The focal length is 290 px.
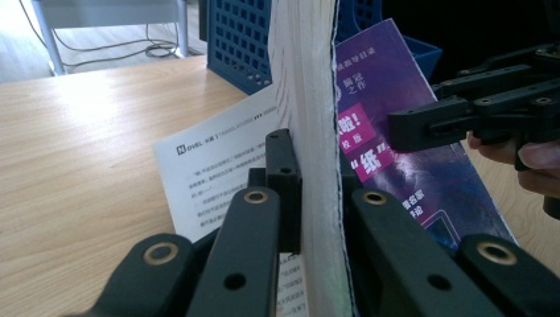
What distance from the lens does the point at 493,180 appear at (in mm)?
334

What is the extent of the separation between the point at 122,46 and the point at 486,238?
2322 millimetres

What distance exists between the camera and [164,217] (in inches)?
8.89

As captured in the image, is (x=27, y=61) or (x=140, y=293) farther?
(x=27, y=61)

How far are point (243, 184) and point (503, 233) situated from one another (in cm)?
15.4

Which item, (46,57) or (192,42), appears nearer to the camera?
(46,57)

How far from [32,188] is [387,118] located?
0.896ft

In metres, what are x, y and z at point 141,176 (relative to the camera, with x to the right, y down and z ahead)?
(-0.124, 0.016, 0.256)

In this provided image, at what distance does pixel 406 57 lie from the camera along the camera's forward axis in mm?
175

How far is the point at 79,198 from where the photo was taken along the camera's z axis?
227 millimetres

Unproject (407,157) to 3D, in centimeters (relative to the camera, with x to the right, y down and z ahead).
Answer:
(7.6, -0.1, 17.1)

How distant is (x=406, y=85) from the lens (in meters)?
0.174

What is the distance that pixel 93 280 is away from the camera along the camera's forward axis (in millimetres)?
180

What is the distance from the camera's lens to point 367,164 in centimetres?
17.2

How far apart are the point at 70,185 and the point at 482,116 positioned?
29.8 centimetres

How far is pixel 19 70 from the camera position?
1.530 meters

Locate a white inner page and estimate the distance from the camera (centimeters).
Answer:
[218, 164], 18.7 centimeters

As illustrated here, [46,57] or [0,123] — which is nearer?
[0,123]
